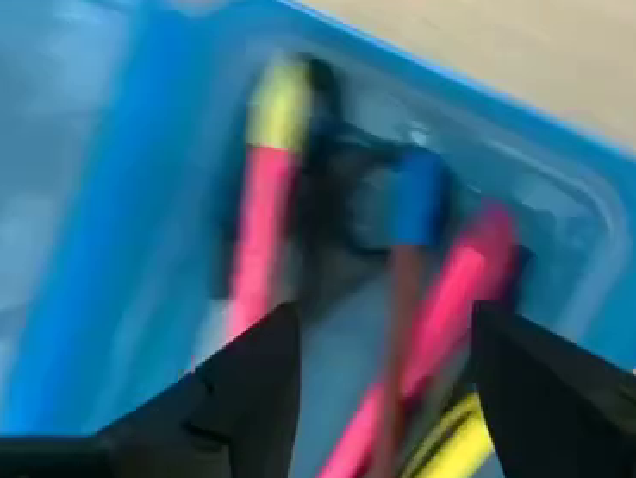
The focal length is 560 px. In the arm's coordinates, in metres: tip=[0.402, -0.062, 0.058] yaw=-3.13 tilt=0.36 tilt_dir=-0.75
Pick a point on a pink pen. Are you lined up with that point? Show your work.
Pink pen: at (473, 276)
Spot straight below the gripper: (412, 279)
Error right in the image ≈ 0.016 m
Error up in the image ≈ 0.002 m
Image right, in the arm's axes = (cos(yaw), sin(yaw)) = (cos(-3.13), sin(-3.13)) = (-1.000, -0.012)
Image up, in the arm's axes = (-sin(yaw), cos(yaw)) = (0.012, -1.000)
Move = error right * image right + error up * image up = 0.016 * (-1.000, -0.012) + 0.002 * (0.012, -1.000) = (-0.016, -0.002) m
Target = tip + move = (0.402, -0.062) + (-0.016, -0.002) = (0.386, -0.064) m
Distance to move = sqrt((-0.016)^2 + (-0.002)^2) = 0.016 m
Lined up (within 0.02 m)? 0.016 < 0.02, so yes
